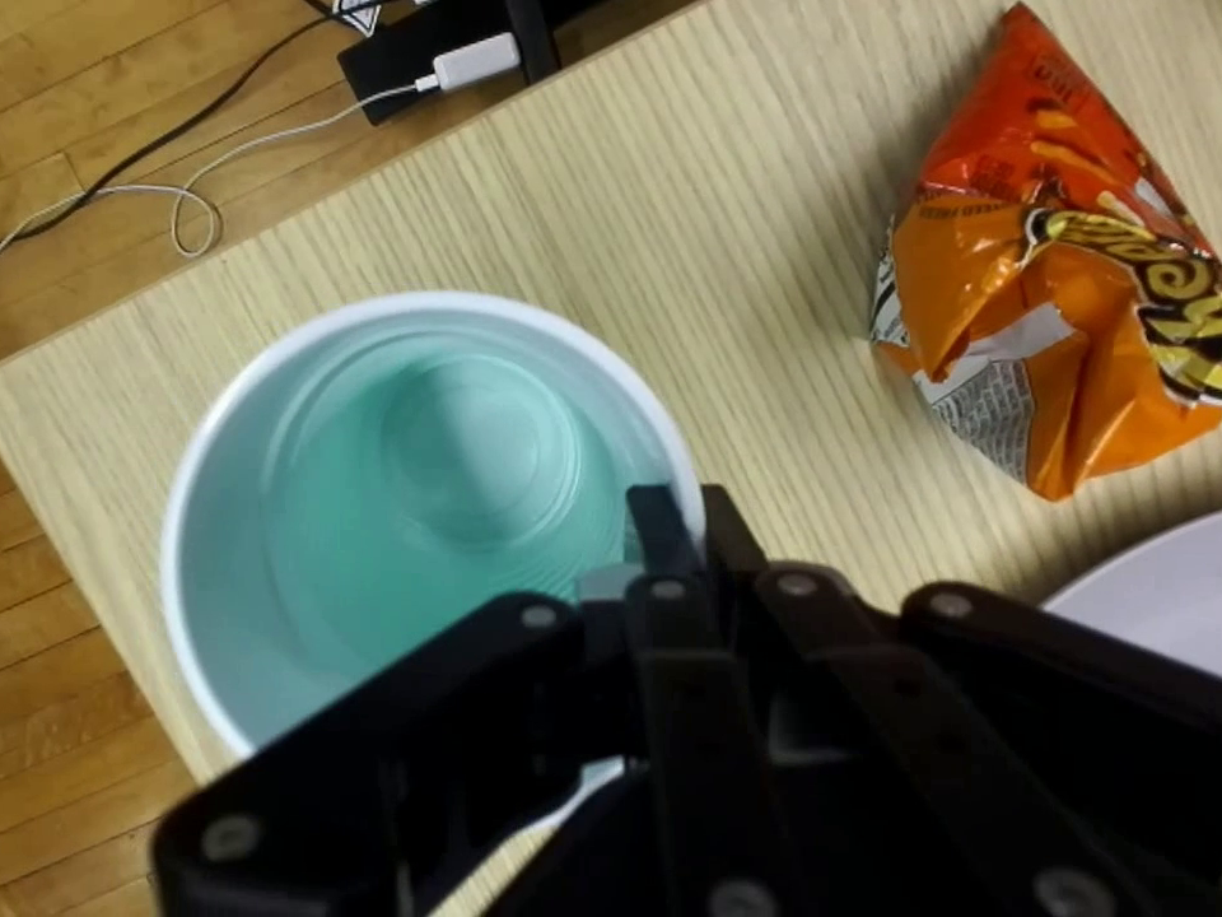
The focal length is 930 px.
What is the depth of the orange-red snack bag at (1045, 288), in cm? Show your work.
Actual size ~ 9.0 cm
Endpoints: (930, 148), (1178, 449)
Apparent size = sqrt((1178 - 930)**2 + (449 - 148)**2) = 390 px
Depth = focal length * actual size / apparent size = 930 * 9.0 / 390 = 21.5 cm
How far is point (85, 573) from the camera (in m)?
0.281
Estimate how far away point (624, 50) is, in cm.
25.1
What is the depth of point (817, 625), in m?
0.117
